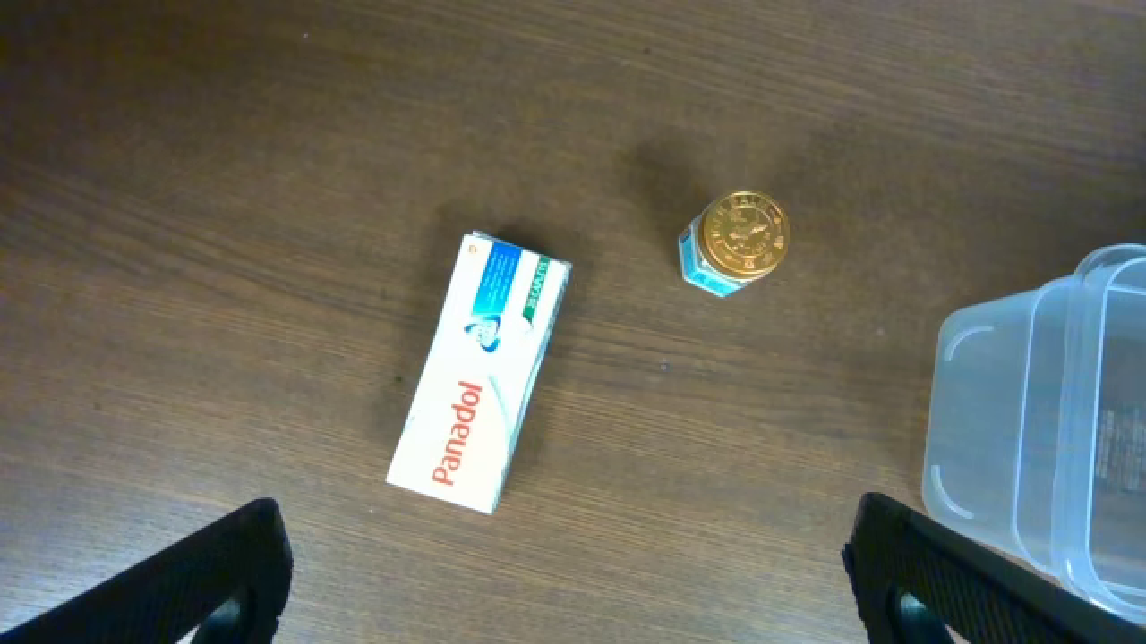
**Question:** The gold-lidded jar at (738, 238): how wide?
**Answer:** Roughly 3.9 cm.

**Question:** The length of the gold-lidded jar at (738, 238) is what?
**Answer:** My estimate is 5.4 cm.

